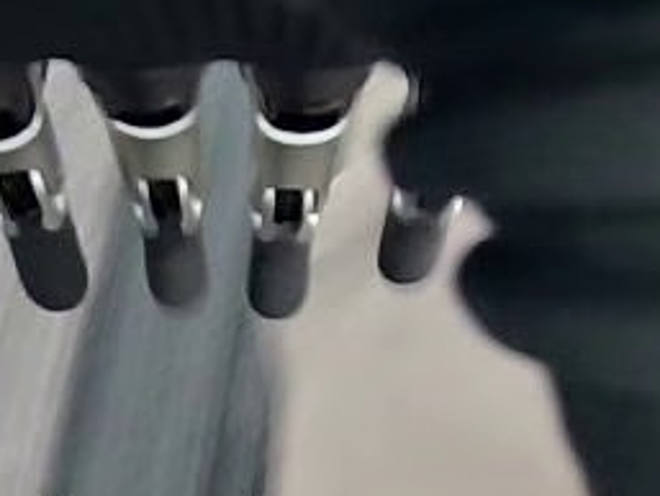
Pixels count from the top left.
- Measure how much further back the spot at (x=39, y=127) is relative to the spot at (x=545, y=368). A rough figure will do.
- Something like 2 inches.
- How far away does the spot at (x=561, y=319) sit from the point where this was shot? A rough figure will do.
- It's roughly 3 inches from the lens.
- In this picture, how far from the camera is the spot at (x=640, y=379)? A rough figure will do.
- Around 3 inches.
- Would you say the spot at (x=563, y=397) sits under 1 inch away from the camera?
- No.
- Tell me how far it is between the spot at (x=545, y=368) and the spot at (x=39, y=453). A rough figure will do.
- Around 19 inches.
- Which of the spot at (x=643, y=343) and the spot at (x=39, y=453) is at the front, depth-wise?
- Looks like the spot at (x=643, y=343).
